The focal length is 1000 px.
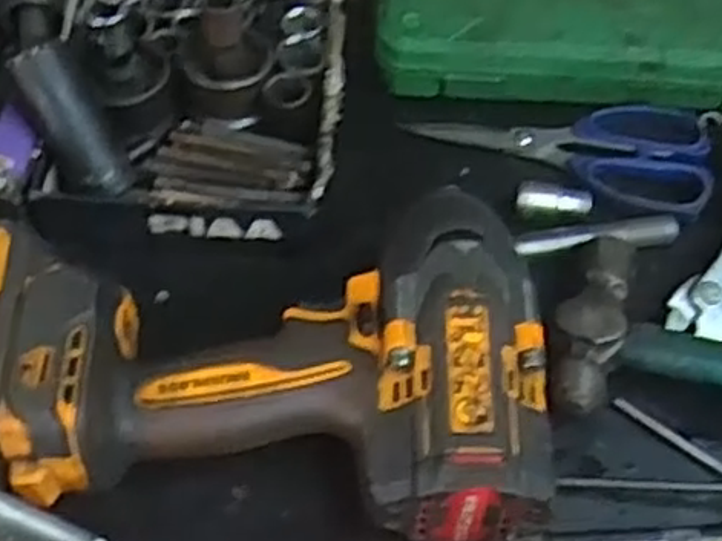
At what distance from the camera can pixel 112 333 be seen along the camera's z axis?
0.442 meters

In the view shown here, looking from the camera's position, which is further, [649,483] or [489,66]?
[489,66]

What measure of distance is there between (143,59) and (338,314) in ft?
0.673

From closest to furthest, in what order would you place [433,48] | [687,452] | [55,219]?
1. [687,452]
2. [55,219]
3. [433,48]

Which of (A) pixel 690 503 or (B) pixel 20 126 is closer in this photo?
(A) pixel 690 503

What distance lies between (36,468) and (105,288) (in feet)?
0.256

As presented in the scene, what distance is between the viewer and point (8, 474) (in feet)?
1.352

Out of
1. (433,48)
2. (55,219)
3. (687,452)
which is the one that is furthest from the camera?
(433,48)

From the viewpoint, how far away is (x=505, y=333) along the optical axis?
42.5 cm

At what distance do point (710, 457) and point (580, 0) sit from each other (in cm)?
28.1

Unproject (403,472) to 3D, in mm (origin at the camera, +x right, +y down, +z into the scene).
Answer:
(17, 81, 404)

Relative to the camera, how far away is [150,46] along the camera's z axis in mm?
568

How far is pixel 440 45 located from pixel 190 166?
0.156 metres

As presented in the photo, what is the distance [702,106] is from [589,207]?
12.9 cm

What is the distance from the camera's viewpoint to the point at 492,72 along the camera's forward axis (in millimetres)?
581

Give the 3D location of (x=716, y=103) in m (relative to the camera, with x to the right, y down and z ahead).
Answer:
(0.217, -0.102, 0.597)

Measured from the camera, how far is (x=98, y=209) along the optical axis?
520 mm

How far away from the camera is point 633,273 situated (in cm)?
51.0

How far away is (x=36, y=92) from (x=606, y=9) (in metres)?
0.322

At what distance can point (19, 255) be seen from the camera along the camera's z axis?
445 mm

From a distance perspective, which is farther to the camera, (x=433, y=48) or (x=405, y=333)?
(x=433, y=48)

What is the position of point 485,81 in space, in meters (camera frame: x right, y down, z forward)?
(0.074, -0.112, 0.590)

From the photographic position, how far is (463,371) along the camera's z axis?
41.1cm
